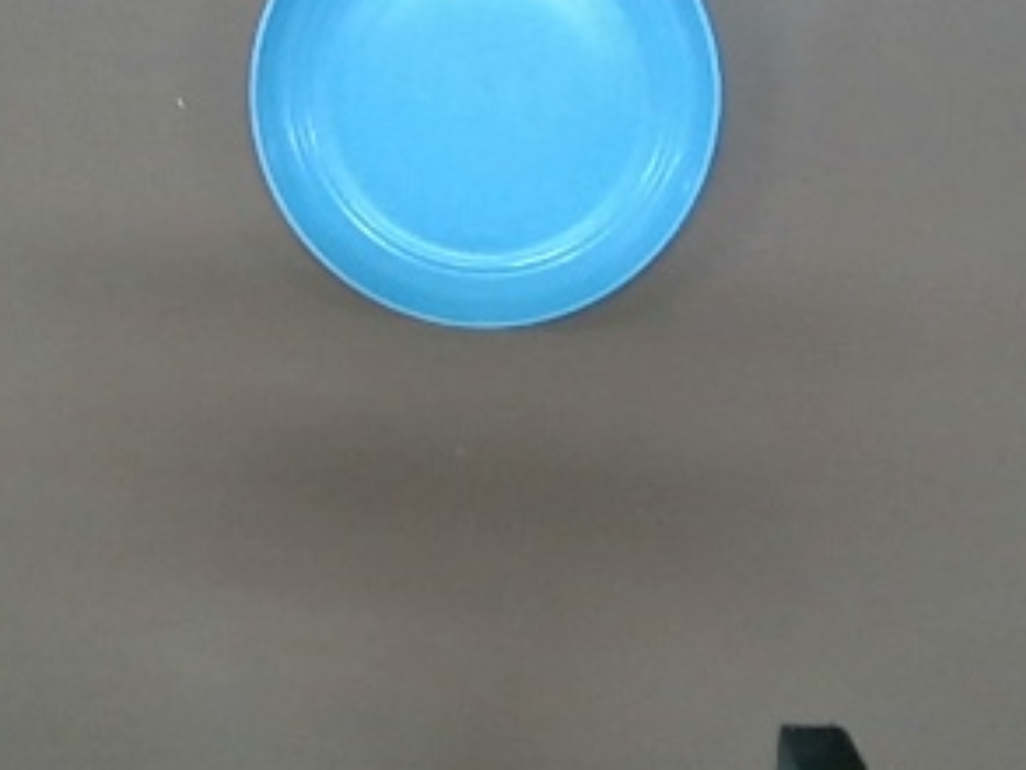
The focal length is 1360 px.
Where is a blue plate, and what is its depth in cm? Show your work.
Location: (488, 92)
Edge pixels: (250, 94), (723, 94)
Apparent span = 723 - 250 = 473 px
Actual span: about 19.9 cm
Distance = focal length * actual span / apparent span = 1360 * 19.9 / 473 = 57.2 cm
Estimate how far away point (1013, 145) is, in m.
0.589
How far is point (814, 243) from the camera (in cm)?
60.2
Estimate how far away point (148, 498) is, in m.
0.641
